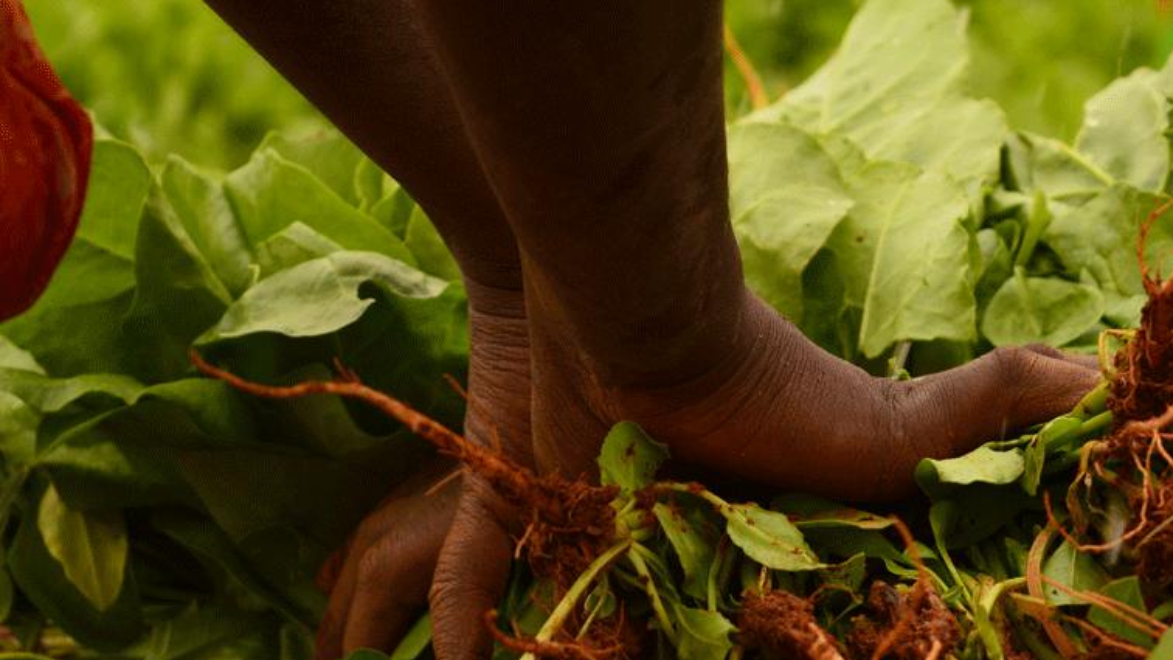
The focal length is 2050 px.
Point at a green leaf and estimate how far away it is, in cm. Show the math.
Position in the image: (321, 297)
Edge pixels: (200, 337), (442, 281)
Size in pixels = sqrt((442 - 200)^2 + (337 - 281)^2) = 248 px
True size: about 9.0 cm
Distance = focal length * true size / size in pixels = 2050 * 9.0 / 248 = 74.4 cm
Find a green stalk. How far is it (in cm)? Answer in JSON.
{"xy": [546, 634], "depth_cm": 58.3}
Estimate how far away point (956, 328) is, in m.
0.72
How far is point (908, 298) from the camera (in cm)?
72.6
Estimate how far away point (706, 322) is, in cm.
57.7
